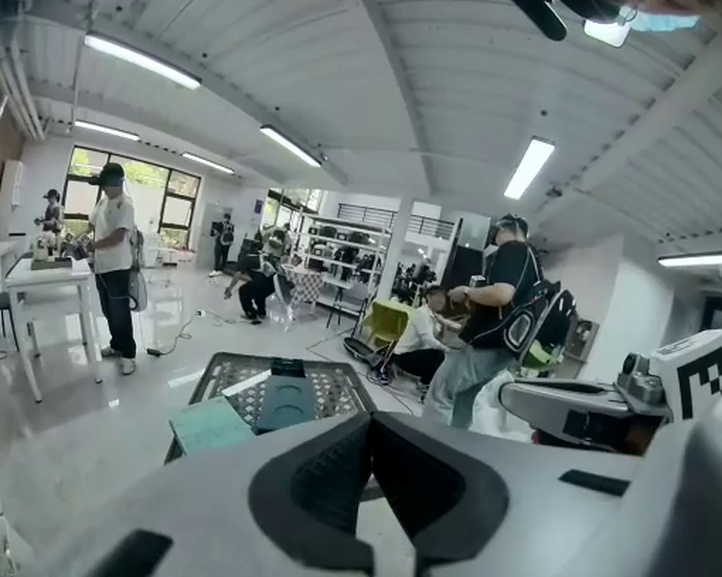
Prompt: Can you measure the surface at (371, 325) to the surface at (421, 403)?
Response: 124 centimeters

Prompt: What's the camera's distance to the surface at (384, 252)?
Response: 428 centimeters

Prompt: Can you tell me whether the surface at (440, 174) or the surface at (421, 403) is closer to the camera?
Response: The surface at (421, 403)

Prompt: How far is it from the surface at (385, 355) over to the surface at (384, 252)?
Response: 250 centimeters

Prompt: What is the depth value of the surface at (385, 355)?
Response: 226 centimeters

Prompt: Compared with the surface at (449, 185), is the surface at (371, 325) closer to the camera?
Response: Yep

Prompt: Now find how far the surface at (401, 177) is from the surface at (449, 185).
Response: 89 centimeters

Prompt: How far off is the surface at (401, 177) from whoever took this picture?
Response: 374 centimeters

